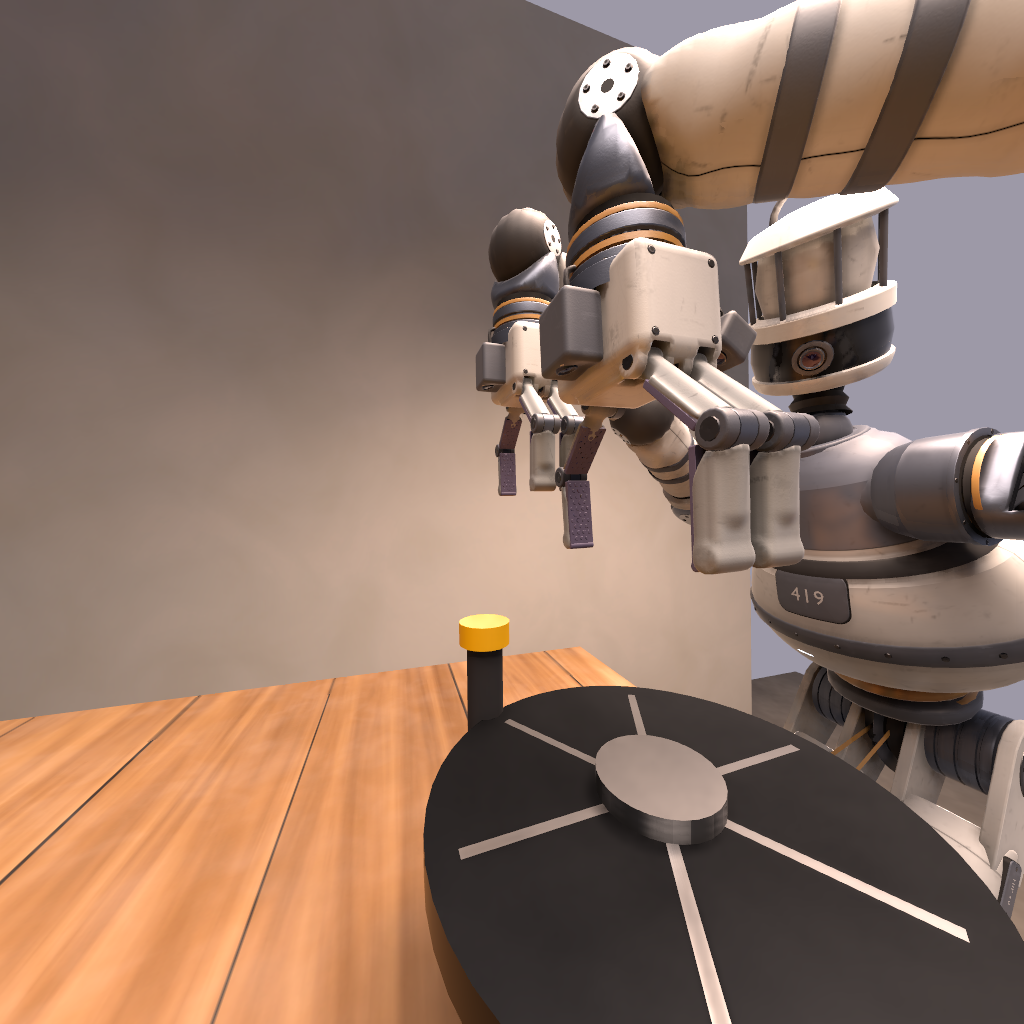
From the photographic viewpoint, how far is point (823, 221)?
395mm

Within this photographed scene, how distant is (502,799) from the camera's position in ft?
0.47

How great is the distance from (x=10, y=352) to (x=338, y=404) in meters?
0.66

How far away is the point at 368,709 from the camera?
392mm

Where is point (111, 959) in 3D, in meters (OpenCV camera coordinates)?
(-0.185, 0.206, 0.173)

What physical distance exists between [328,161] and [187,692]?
4.667 feet

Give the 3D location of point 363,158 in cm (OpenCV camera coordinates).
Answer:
(-41.2, -98.0, 104.2)

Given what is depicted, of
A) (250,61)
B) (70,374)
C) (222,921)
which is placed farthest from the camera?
(250,61)

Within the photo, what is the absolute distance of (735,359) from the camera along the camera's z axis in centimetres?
22.4

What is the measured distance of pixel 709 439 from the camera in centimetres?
13.2

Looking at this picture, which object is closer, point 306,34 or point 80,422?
point 80,422

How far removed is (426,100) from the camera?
3.587ft

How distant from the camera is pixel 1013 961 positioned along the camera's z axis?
92 mm

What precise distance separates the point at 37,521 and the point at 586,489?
1.25m

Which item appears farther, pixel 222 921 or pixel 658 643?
pixel 658 643

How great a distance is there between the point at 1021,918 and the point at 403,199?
7.935ft

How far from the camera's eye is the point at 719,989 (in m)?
0.09

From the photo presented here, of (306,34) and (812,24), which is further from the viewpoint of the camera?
(306,34)

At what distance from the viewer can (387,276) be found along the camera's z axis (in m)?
1.06

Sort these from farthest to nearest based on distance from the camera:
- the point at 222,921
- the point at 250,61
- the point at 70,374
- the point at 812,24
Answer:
the point at 250,61, the point at 70,374, the point at 222,921, the point at 812,24

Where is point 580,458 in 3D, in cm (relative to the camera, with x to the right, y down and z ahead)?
(4.7, -3.7, 25.9)

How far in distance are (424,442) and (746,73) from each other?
99.5 cm

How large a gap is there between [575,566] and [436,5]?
5.658 feet
